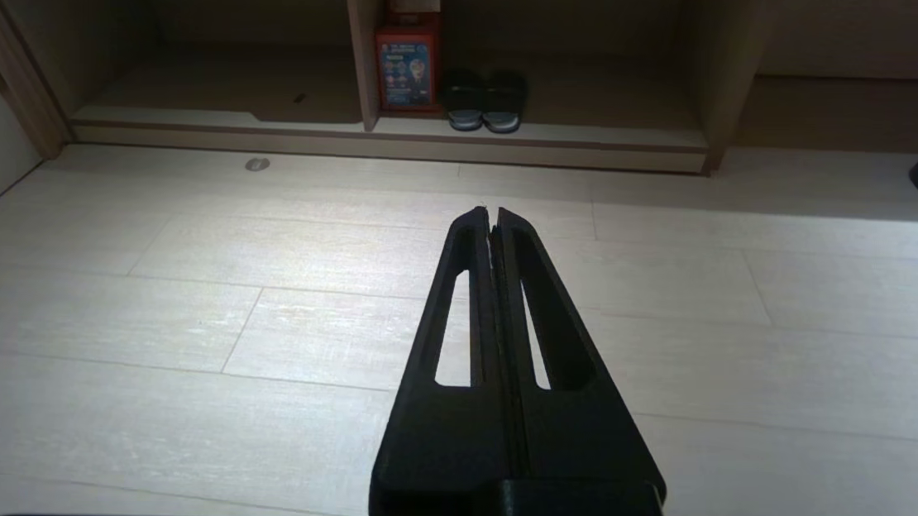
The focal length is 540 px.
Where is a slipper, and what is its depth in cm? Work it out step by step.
Location: (461, 83)
Opposite edges: (441, 100), (484, 100)
Span in the image = 484 - 441 = 43 px
Actual span: about 10.6 cm
Distance = focal length * actual span / span in the image = 540 * 10.6 / 43 = 133.1 cm
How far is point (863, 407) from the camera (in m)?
0.816
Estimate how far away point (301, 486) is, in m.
0.742
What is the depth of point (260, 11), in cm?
161.1
